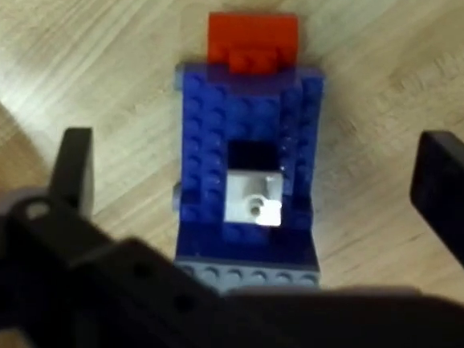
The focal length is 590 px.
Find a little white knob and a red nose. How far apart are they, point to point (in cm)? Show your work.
Little white knob: pixel (253, 201), depth: about 17.3 cm
Red nose: pixel (253, 37), depth: about 21.0 cm
Gap in the image plane: about 5.2 cm
Depth gap = 21.0 - 17.3 = 3.7 cm
Straight-line distance = sqrt(gap in the image plane^2 + depth gap^2) = sqrt(5.2^2 + 3.7^2) = 6.4 cm
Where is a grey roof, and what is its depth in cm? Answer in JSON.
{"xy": [251, 277], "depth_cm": 19.3}
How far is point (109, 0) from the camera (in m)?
0.23
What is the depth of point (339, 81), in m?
0.23
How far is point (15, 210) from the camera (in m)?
0.11
